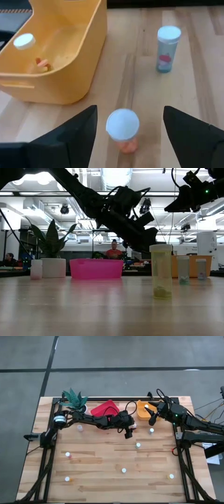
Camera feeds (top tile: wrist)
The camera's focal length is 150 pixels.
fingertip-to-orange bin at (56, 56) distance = 0.208 m
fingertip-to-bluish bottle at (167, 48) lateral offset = right: 0.050 m
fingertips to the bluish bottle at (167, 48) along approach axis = 0.090 m
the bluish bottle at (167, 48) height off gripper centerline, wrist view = up: 0.035 m
